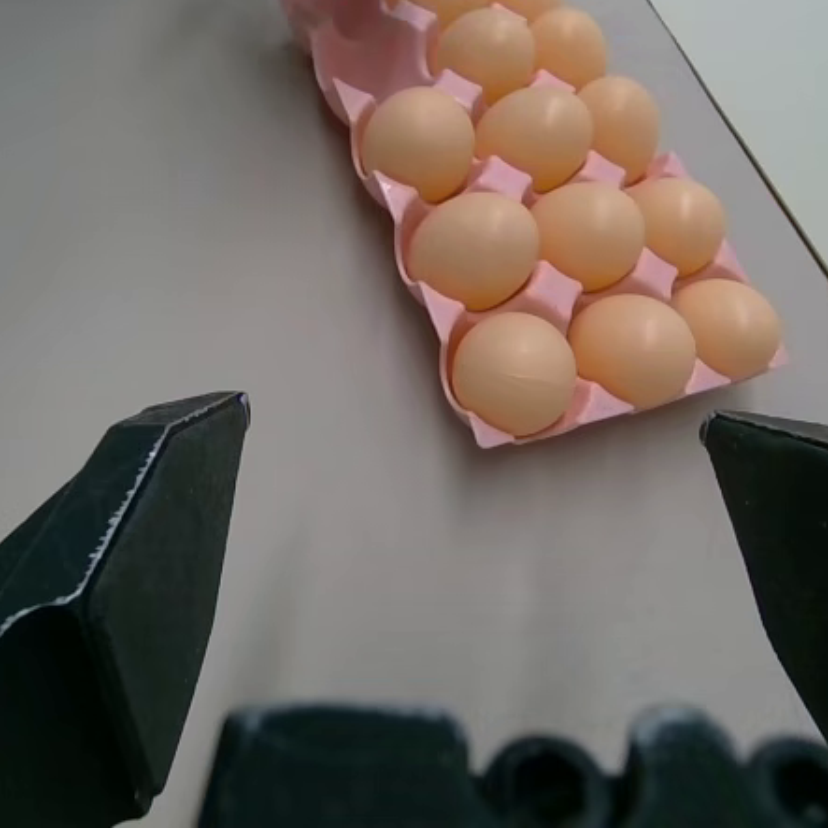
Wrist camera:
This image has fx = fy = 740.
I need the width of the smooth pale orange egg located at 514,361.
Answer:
Maybe 3.8 cm.
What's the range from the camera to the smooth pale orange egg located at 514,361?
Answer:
Approximately 21.9 cm.
